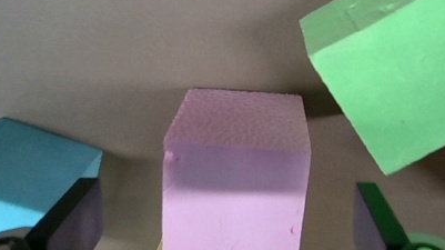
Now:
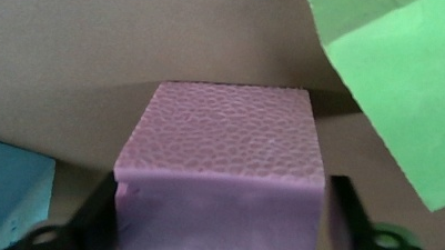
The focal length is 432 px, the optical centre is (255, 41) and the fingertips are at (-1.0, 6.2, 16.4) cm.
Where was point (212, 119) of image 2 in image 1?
[230, 113]
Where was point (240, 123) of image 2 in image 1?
[250, 116]
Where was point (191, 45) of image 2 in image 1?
[213, 60]
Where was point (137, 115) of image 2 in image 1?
[169, 113]
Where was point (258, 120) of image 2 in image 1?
[263, 114]
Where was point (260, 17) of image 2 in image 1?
[265, 39]
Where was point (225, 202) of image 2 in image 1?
[241, 165]
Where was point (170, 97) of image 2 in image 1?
[197, 98]
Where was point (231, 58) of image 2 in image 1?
[243, 70]
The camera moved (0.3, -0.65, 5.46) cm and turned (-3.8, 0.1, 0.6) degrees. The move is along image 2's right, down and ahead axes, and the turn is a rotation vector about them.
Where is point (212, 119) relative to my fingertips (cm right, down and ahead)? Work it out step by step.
In image 1: (230, 113)
Lens distortion: small
With the camera's turn undone = (230, 113) rotated by (3.8, -0.1, -0.6) degrees = (230, 84)
Shift in y = 84 - 119 = -35 px
Pixels from centre = 84 - 41 = 43 px
Depth = (focal length * move down - pixels from centre * move ahead) / shift = (432 * (-0.65) - 43 * 5.46) / (-35) = (-280.8 - 234.78) / (-35) = -515.58 / (-35) = 14.7 cm
Right of the camera = (x - centre x) * depth / focal length = (212 - 255) * 14.7 / 432 = -1.5 cm
Down from the camera = (y - centre y) * depth / focal length = (119 - 41) * 14.7 / 432 = 2.7 cm
From the fingertips = (right, down, depth) - fingertips = (-1.5, 2.7, 14.7) - (-1.0, 6.2, 16.4) = (-0.5, -3.5, -1.7) cm
Would the fingertips close on that exact spot? no
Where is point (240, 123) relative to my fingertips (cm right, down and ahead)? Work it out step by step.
In image 1: (250, 116)
Lens distortion: small
With the camera's turn undone = (250, 116) rotated by (3.8, -0.1, -0.6) degrees = (250, 87)
Shift in y = 87 - 123 = -36 px
Pixels from centre = 87 - 41 = 46 px
Depth = (focal length * move down - pixels from centre * move ahead) / shift = (432 * (-0.65) - 46 * 5.46) / (-36) = (-280.8 - 251.16) / (-36) = -531.96 / (-36) = 14.8 cm
Right of the camera = (x - centre x) * depth / focal length = (240 - 255) * 14.8 / 432 = -0.5 cm
Down from the camera = (y - centre y) * depth / focal length = (123 - 41) * 14.8 / 432 = 2.8 cm
From the fingertips = (right, down, depth) - fingertips = (-0.5, 2.8, 14.8) - (-1.0, 6.2, 16.4) = (0.5, -3.4, -1.6) cm
Would the fingertips close on that exact spot? no
